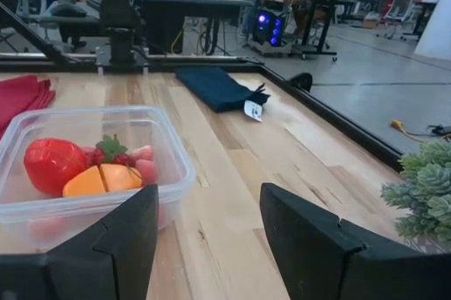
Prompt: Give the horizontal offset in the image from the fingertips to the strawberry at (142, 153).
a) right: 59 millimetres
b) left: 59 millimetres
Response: b)

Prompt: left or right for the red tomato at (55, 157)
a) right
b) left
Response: b)

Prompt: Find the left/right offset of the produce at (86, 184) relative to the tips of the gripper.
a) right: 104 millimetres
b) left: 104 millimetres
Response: b)

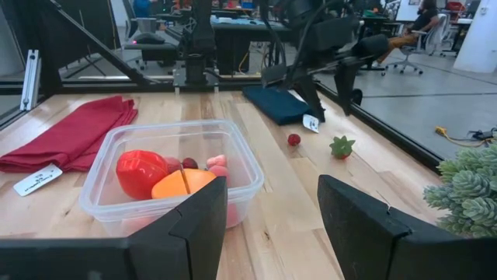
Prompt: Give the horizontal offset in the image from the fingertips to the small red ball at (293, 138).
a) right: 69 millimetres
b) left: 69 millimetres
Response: a)

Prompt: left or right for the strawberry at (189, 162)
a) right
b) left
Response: b)

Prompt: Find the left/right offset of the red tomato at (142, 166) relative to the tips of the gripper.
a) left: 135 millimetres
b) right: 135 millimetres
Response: a)

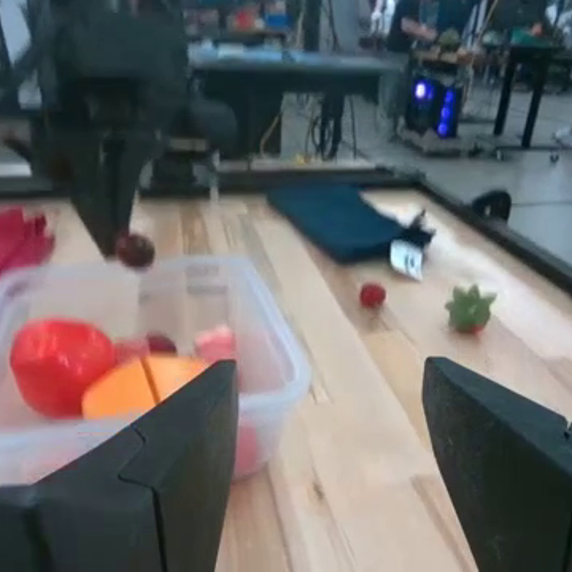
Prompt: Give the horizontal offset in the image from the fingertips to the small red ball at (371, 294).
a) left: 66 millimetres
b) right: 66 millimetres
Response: b)

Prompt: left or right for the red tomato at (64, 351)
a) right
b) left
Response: b)

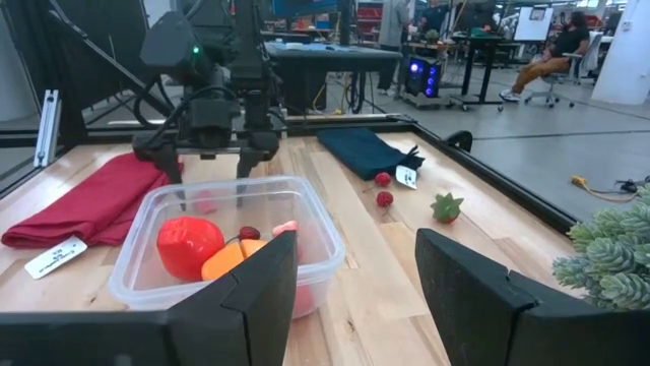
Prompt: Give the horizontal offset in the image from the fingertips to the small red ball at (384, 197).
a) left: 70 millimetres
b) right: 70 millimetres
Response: b)

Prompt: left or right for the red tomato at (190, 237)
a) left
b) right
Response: a)

